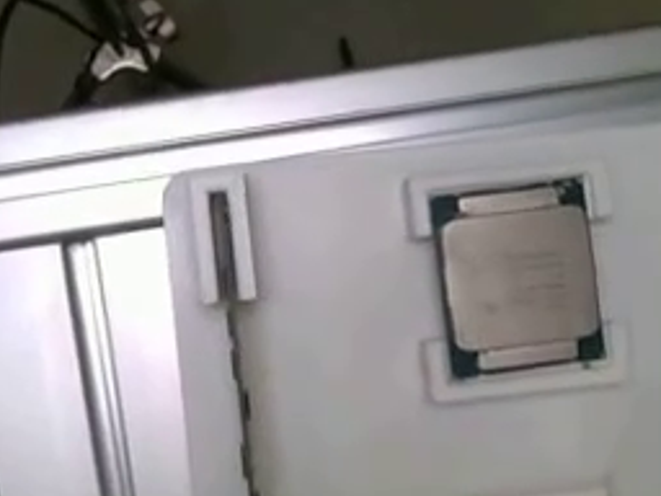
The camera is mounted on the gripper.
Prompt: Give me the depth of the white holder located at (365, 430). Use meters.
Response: around 0.294 m

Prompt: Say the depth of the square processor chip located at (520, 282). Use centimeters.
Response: around 28.9 cm

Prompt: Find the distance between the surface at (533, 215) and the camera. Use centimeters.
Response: around 29.0 cm

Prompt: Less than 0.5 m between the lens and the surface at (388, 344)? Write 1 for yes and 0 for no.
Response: 1

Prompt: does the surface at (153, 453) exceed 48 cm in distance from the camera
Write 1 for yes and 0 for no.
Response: 0

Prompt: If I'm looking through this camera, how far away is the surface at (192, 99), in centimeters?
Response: around 30.5 cm

